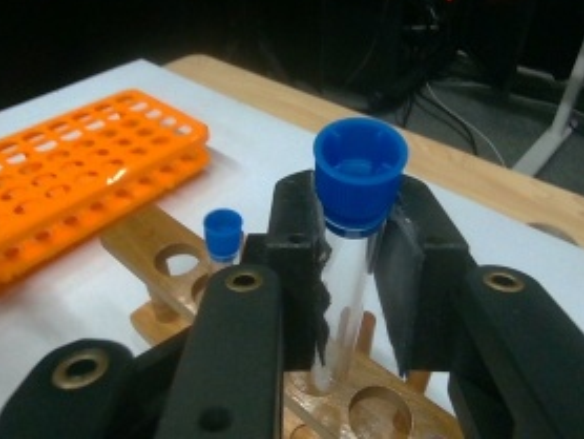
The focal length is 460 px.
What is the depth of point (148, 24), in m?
1.353
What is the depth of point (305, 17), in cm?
170.2
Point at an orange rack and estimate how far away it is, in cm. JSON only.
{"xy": [7, 202], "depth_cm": 31.9}
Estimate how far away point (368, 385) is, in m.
0.174
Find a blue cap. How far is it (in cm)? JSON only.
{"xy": [360, 145], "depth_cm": 7.8}
